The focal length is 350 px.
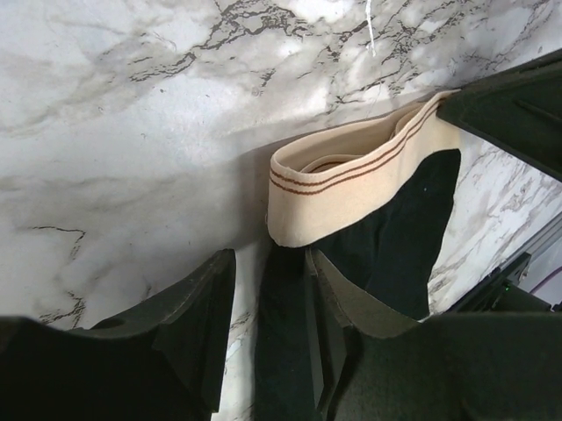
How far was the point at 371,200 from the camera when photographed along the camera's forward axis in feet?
0.511

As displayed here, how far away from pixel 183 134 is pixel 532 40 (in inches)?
10.58

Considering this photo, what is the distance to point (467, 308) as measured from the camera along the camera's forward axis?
0.433 meters

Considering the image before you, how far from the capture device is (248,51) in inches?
4.68

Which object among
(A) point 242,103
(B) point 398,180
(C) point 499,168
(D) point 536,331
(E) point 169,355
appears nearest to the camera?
(D) point 536,331

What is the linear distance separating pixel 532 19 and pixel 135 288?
0.969ft

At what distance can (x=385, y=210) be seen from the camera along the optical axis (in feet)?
0.669

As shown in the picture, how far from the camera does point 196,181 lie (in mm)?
128

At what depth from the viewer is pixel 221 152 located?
12.9 centimetres

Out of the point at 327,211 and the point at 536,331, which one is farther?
the point at 327,211

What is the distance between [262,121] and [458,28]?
0.440 ft

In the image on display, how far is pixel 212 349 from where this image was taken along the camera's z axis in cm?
10.4

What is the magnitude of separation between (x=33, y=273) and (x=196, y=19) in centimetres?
9.3

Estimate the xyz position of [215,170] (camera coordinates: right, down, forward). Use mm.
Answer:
(-26, -17, 131)

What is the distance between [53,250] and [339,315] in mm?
91

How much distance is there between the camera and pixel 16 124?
0.088m

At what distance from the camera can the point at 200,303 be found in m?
0.089

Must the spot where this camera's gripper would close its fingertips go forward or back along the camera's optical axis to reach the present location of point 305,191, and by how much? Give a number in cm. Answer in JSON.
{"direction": "back", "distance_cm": 2.2}

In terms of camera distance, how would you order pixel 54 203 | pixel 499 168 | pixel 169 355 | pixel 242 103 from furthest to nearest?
pixel 499 168 → pixel 242 103 → pixel 54 203 → pixel 169 355

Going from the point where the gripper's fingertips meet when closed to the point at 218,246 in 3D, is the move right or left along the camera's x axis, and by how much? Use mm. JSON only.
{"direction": "left", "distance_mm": 21}

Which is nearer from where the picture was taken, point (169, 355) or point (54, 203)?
point (169, 355)

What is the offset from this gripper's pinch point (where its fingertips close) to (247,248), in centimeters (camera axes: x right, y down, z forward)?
(-1.0, -0.3, 1.0)

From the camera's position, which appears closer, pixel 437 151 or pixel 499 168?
pixel 437 151

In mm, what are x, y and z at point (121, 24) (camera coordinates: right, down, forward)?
(-44, -52, 93)

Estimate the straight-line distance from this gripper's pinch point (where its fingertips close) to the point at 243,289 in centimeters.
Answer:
3.0

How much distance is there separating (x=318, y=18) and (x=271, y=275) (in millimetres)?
114

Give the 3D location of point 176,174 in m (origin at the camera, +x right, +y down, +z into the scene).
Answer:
(-0.038, -0.014, 0.122)
